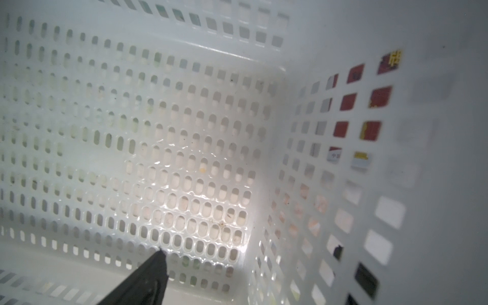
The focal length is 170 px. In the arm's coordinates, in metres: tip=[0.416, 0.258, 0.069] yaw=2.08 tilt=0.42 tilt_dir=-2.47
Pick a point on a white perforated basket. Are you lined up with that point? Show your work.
White perforated basket: at (267, 138)
Going straight down, the gripper lands at: (251, 214)
Error right in the picture ~ 0.013 m
Error up in the picture ~ 0.064 m
Picture right, in the arm's axes = (cos(yaw), sin(yaw)) = (cos(2.08), sin(2.08)) = (-0.487, 0.873)
Picture up, in the arm's axes = (-sin(yaw), cos(yaw)) = (-0.873, -0.487)
Move = error right * picture right + error up * picture up = 0.013 * (-0.487, 0.873) + 0.064 * (-0.873, -0.487) = (-0.062, -0.020) m
Goal = tip + move = (0.416, 0.258) + (-0.062, -0.020) = (0.354, 0.238) m
Distance to move = sqrt((-0.062)**2 + (-0.020)**2) = 0.065 m
Lined up (within 0.02 m)? 0.065 >= 0.02, so no
